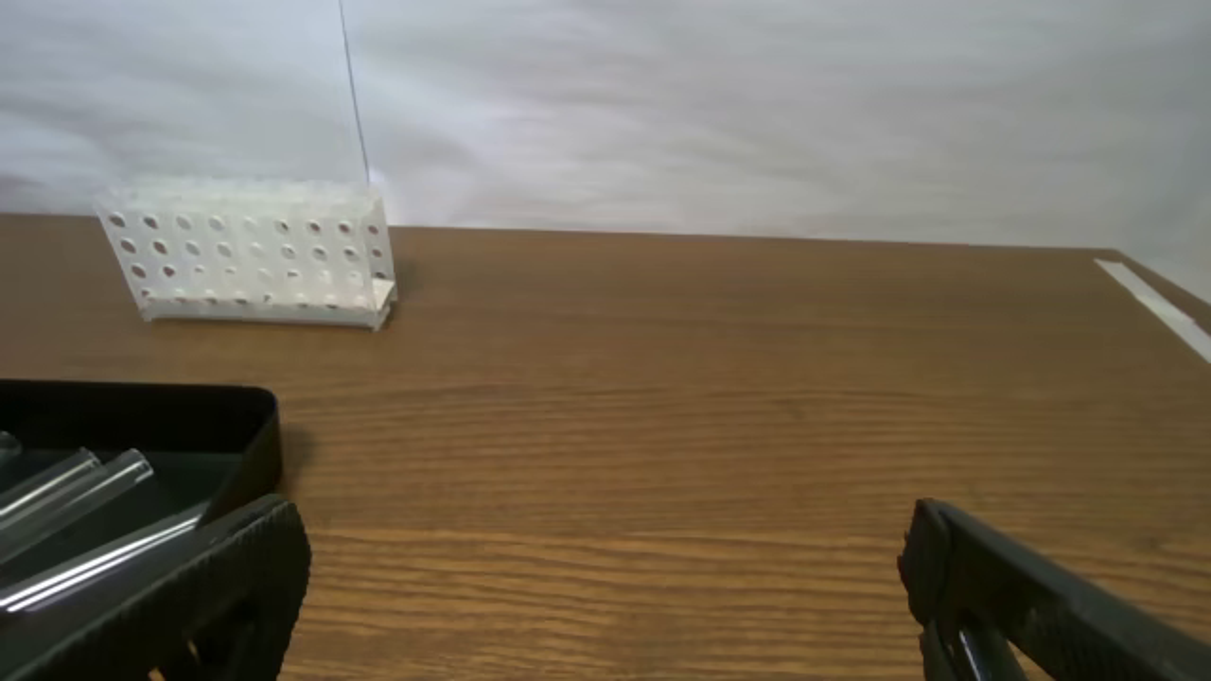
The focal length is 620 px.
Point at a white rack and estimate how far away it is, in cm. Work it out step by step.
Pixel: (241, 248)
Endpoints: (243, 319), (248, 182)
Apparent size = √((248 − 243)² + (319 − 182)²) = 137 px
Physical size ≈ 9.9 cm
Depth = focal length × physical size / apparent size = 620 × 9.9 / 137 = 44.8 cm
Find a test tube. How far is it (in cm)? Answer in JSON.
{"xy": [127, 470], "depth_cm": 32.0}
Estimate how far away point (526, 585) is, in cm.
28.3
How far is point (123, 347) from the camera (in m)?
0.426
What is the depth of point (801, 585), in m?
0.288
